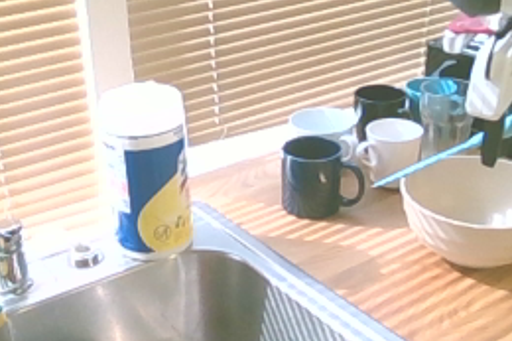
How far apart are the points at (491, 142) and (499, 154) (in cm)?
1.8
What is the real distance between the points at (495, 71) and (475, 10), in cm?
11.0
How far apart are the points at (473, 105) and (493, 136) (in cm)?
10.7
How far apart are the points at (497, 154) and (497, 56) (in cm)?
16.8
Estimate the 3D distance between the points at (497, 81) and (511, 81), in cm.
3.9
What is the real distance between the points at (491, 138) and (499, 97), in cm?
11.9
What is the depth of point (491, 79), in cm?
81.3
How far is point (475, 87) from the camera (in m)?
0.82
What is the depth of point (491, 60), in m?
0.80
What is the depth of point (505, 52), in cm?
80.7
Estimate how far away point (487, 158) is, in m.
0.94
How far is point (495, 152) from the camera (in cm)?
93.0
